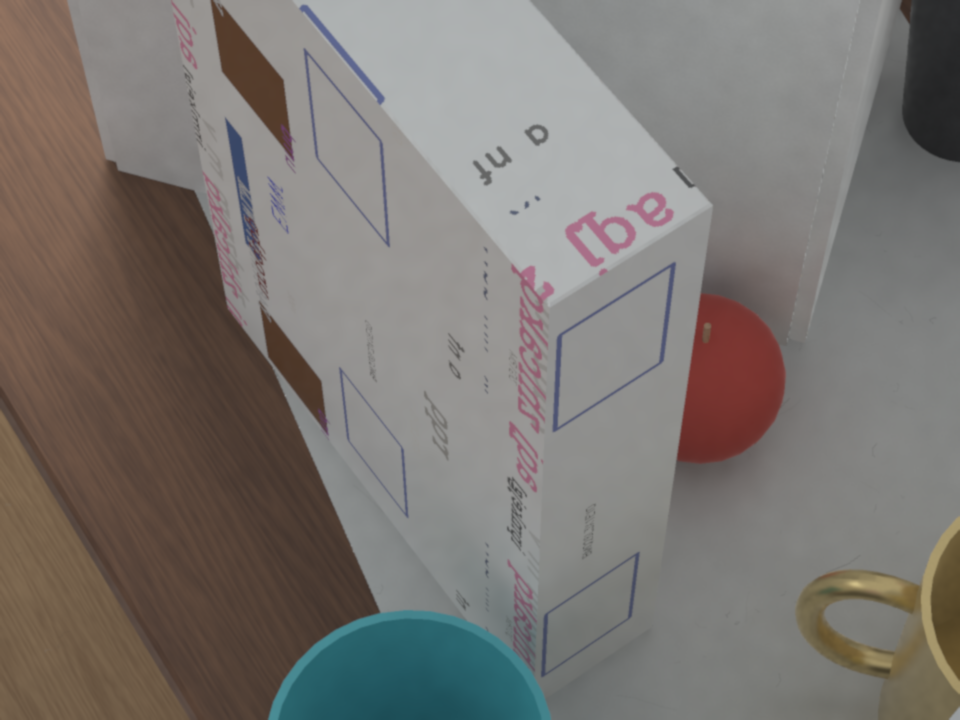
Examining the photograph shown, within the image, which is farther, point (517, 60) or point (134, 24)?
point (134, 24)

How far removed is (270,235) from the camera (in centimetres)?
84.9

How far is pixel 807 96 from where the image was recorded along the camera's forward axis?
0.819 m

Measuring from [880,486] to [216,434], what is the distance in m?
0.248

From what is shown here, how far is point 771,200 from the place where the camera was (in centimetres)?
87.7

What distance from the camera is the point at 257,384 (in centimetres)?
95.4

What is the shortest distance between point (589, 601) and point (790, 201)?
0.157 m

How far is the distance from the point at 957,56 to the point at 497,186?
33.1cm

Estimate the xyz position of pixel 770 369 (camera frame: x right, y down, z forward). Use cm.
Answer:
(10.4, 0.3, 90.1)

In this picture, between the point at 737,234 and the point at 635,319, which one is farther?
the point at 737,234

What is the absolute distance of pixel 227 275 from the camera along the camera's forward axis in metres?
0.938

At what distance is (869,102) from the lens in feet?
3.147

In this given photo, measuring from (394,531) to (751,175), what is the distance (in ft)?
0.611

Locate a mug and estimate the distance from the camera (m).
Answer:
(917, 651), 0.809 m

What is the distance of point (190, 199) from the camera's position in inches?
39.11

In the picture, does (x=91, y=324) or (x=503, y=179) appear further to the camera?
(x=91, y=324)

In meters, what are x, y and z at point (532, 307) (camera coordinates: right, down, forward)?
(0.014, -0.014, 0.652)

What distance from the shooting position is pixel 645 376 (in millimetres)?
717
